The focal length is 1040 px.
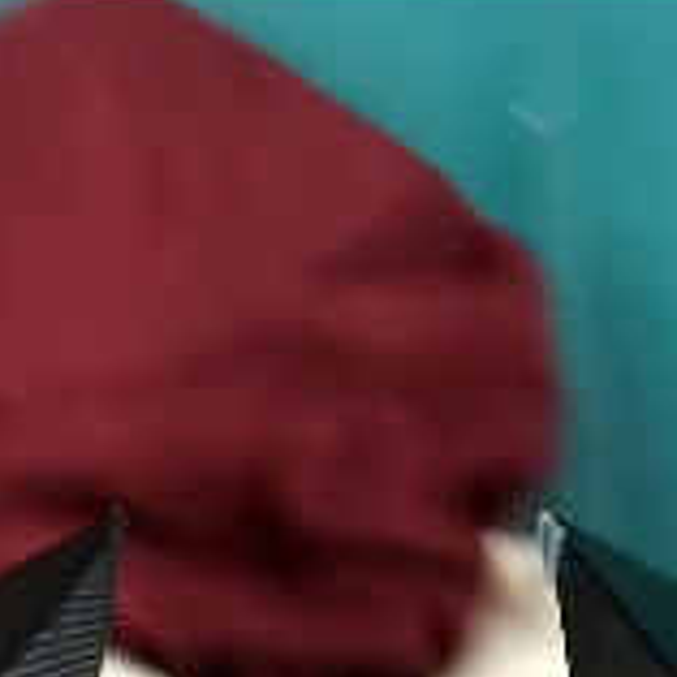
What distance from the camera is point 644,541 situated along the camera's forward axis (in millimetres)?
295

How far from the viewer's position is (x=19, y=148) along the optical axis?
0.984 feet

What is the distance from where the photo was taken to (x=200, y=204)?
0.950 ft

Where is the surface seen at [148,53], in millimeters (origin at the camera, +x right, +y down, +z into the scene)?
(-55, -82, 303)

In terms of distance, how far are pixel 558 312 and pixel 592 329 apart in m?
0.011

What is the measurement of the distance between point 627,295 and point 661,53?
0.075 metres

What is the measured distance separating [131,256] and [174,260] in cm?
1.2

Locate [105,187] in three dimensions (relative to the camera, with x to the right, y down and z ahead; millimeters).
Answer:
(-65, -42, 292)

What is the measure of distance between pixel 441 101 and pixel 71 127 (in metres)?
0.111

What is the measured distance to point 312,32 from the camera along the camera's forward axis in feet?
1.065

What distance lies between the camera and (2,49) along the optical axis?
30.9 centimetres

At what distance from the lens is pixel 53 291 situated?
285 millimetres

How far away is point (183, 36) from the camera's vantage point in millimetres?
305

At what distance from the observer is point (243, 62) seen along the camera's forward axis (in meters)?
0.305

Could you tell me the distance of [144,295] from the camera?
0.924 feet

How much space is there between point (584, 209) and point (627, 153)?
0.070 ft

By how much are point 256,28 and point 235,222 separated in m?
0.077

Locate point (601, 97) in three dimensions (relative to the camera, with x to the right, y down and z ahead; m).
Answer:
(0.079, -0.073, 0.315)
